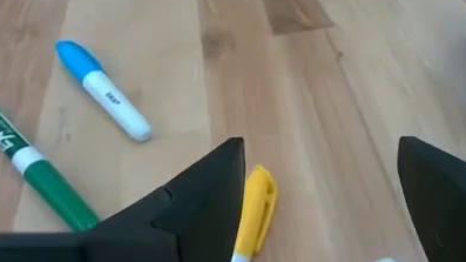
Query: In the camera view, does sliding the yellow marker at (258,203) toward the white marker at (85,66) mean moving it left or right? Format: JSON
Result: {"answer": "left"}
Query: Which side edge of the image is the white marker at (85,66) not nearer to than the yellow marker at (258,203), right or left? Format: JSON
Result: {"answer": "right"}
